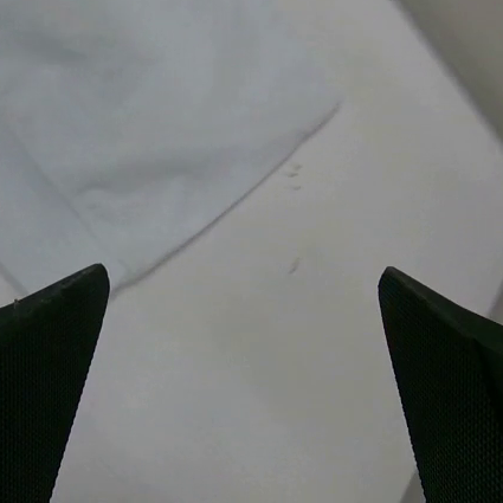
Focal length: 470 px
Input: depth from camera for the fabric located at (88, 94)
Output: 38 cm.
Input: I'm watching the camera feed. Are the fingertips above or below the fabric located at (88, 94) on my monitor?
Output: Below.
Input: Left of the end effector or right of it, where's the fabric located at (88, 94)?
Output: Left.
